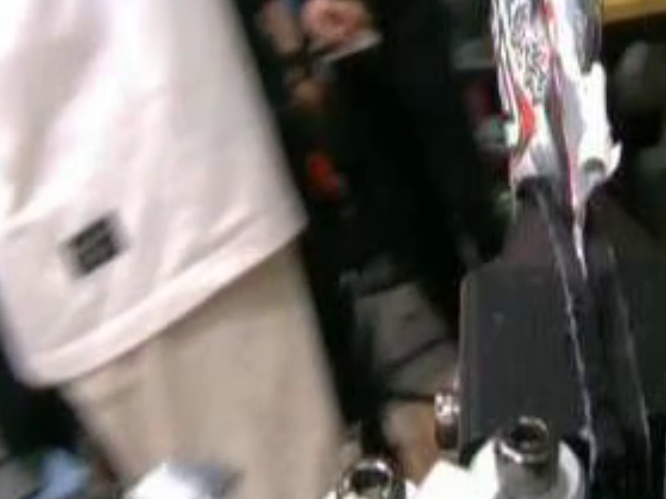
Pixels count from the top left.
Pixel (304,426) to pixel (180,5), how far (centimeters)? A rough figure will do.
about 29 cm
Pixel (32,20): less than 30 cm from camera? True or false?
false
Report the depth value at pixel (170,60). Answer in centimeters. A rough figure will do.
about 62 cm
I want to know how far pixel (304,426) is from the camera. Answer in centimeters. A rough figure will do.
about 71 cm
